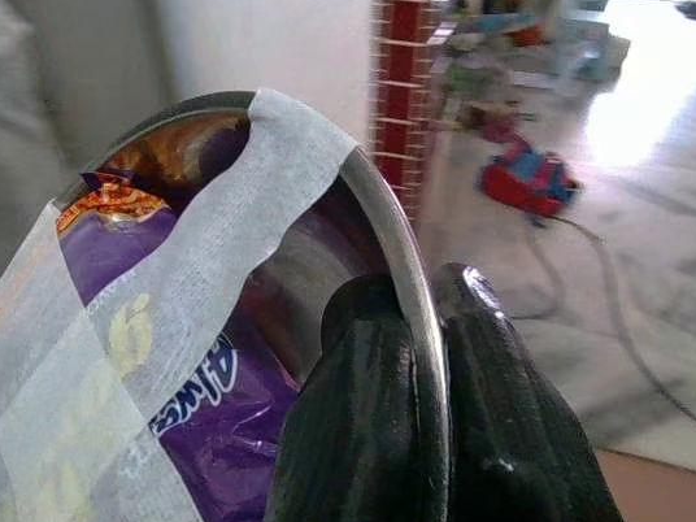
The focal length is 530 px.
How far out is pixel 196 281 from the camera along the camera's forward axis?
108mm

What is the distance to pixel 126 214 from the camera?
0.14 meters

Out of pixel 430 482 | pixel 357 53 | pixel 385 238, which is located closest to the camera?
pixel 430 482

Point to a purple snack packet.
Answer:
[191, 385]

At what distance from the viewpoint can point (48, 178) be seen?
1.430ft

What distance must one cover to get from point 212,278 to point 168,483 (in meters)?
0.04

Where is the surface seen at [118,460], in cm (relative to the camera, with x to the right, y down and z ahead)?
(-4.3, 3.7, 9.9)

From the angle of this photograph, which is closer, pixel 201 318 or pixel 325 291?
pixel 201 318

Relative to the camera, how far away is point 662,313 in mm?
1130

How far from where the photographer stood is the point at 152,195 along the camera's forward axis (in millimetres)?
153

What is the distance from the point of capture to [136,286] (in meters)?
0.12

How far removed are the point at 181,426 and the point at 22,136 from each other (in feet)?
1.36

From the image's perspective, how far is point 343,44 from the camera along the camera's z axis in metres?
0.69

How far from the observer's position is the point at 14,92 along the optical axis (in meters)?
0.42

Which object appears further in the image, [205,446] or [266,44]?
[266,44]

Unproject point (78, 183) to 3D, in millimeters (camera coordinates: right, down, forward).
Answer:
(-80, -23, 158)

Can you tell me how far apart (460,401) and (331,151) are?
5.4 cm

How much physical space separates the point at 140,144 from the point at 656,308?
4.124 ft
